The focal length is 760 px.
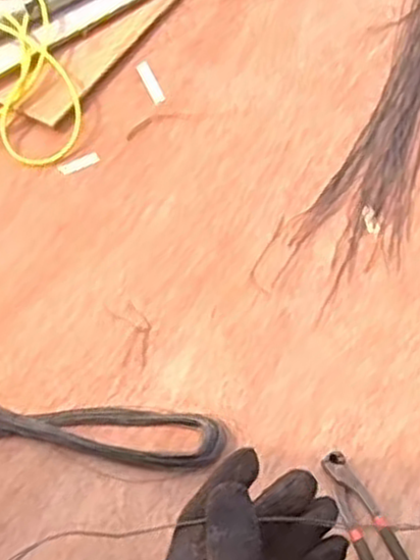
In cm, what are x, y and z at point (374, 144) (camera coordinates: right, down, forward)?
(24.7, -19.9, 115.4)

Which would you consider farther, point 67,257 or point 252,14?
point 252,14

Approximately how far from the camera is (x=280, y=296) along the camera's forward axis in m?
1.034

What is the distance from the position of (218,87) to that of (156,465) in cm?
63.7

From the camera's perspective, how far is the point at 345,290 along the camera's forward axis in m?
1.022

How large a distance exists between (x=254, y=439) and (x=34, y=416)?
0.279 meters

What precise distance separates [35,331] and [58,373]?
0.265 feet

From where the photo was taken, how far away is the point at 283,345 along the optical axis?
39.04 inches

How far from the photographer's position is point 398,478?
86.0 centimetres

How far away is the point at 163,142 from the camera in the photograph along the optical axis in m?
1.203

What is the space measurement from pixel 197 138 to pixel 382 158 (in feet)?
0.924

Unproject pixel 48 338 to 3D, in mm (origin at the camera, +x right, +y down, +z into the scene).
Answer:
(-213, 80, 1029)

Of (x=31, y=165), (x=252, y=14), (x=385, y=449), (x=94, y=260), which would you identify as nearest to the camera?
(x=385, y=449)

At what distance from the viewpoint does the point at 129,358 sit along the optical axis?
3.263 feet

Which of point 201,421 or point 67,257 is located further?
point 67,257

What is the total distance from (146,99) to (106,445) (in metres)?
0.583

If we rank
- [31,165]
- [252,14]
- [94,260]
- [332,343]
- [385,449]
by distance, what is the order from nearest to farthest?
[385,449], [332,343], [94,260], [31,165], [252,14]

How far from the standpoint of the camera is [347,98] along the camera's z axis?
1218 mm

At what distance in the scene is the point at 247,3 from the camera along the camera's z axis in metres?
1.374

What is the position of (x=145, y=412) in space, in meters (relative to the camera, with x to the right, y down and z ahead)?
(-0.081, 0.168, 0.952)

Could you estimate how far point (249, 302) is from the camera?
1034 millimetres

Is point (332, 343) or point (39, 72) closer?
point (332, 343)

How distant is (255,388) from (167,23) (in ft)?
2.254
